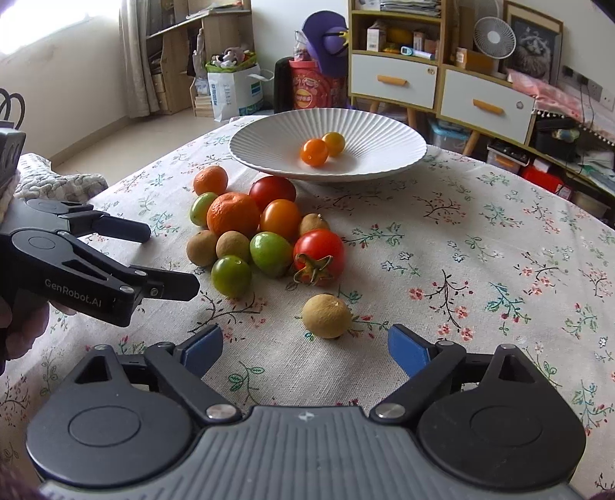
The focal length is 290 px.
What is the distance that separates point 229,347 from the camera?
15.9 centimetres

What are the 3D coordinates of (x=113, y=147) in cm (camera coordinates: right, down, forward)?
(-122.9, -73.1, 142.5)

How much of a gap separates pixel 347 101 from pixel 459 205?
123.5 centimetres

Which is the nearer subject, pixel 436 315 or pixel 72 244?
pixel 72 244

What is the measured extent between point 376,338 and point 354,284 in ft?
0.136

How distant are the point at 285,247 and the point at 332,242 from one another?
0.105 ft

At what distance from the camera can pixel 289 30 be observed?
1.198 metres

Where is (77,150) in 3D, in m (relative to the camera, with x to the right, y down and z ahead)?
(-1.695, -0.825, 1.500)

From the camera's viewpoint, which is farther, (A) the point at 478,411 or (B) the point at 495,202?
(B) the point at 495,202

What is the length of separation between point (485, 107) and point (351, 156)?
0.871m

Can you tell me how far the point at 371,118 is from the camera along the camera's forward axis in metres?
0.328

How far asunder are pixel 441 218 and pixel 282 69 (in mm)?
1252

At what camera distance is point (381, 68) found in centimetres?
89.8

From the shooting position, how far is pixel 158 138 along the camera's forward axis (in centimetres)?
140.6

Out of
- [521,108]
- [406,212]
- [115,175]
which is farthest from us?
[115,175]

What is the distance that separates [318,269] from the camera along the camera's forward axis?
0.168m

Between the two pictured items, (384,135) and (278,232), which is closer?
(278,232)

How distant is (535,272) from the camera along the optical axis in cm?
18.4

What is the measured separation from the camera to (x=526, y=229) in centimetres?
22.6

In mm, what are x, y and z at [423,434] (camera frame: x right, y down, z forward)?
(24, 35, 46)

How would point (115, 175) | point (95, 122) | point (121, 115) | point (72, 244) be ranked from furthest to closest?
point (121, 115) → point (95, 122) → point (115, 175) → point (72, 244)

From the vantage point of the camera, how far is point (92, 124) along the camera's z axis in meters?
1.522

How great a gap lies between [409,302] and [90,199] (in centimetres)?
41.7
